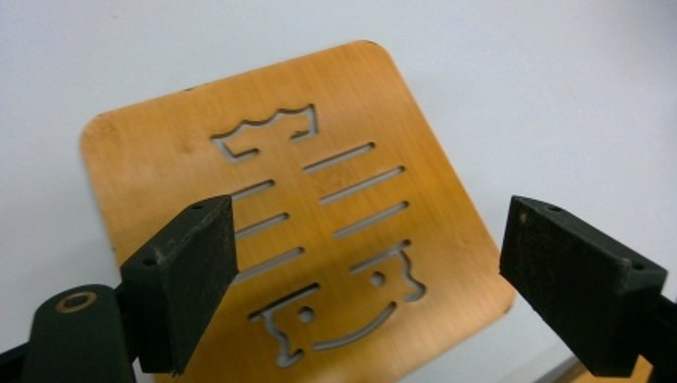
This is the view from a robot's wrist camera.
Input: Find the distance between the point at (388, 80) and the camera. A rough figure will do.
Output: around 17 centimeters
Input: I'm trying to tell which is farther from the camera, the point at (574, 15) or the point at (358, 157).
Output: the point at (574, 15)
Input: Camera-to-point at (128, 157) range? A rough figure will do.
Output: around 14 centimeters
Input: Which has the lower depth value, the point at (5, 208) or the point at (489, 146)?
Output: the point at (5, 208)
Input: The point at (631, 323) is how far from the point at (5, 208)? A rough figure will do.
Output: around 19 centimeters
Input: From where this photo was taken, how far away is the point at (631, 323)? A rough figure will do.
Output: around 7 centimeters
